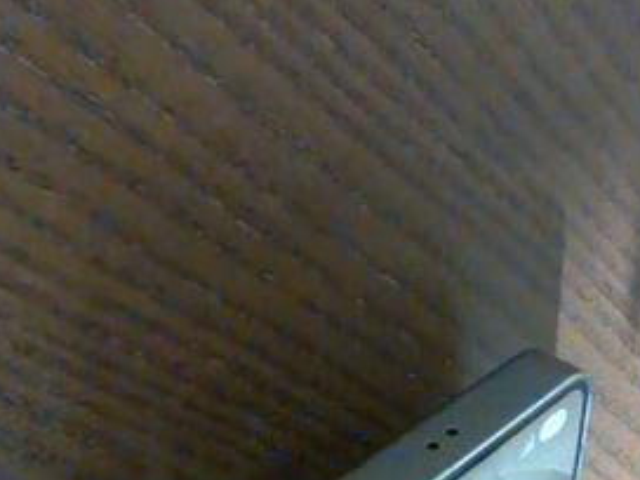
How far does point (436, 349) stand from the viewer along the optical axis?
104 millimetres

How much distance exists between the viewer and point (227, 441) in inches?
3.88

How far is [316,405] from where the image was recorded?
10.1 cm

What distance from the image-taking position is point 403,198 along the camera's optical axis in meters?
0.094

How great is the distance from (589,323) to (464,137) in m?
0.039

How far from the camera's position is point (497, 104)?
9.4 centimetres

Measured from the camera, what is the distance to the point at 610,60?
3.81 inches

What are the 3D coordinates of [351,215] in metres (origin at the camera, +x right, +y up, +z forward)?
(0.004, 0.003, 0.093)

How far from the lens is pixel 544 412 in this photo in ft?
0.298

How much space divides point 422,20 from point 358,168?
0.060ft

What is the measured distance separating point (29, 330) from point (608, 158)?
7.5 centimetres

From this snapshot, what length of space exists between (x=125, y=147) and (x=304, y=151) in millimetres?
19

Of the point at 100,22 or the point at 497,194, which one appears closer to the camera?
the point at 100,22

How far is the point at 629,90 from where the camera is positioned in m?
0.099

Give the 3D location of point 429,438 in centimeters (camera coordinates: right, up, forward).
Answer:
(1.3, -2.3, 8.7)

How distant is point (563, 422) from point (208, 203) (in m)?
0.052

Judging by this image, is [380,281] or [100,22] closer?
[100,22]

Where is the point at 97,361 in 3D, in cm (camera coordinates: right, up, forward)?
(-2.5, -1.4, 8.9)

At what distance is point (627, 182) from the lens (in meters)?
0.105

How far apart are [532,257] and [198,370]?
47 mm
